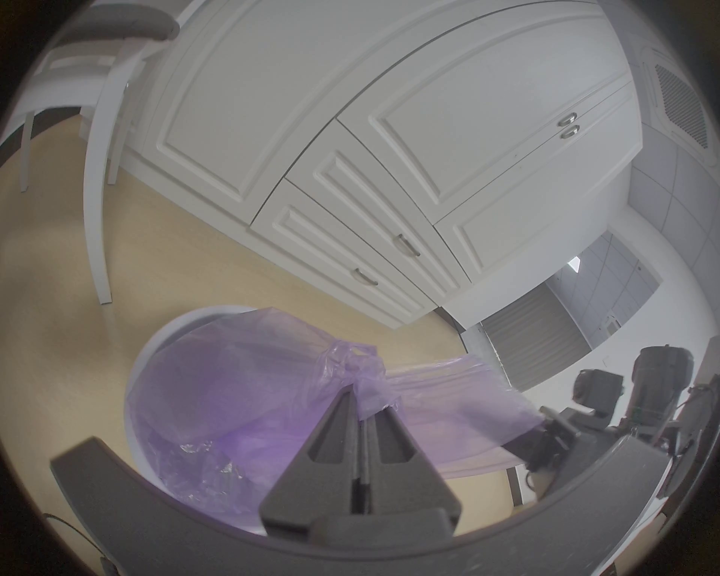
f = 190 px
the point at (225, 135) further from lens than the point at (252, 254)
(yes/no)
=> no
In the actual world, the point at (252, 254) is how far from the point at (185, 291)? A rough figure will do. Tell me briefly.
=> 251 millimetres
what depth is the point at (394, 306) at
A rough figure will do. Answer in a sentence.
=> I'd estimate 829 millimetres.
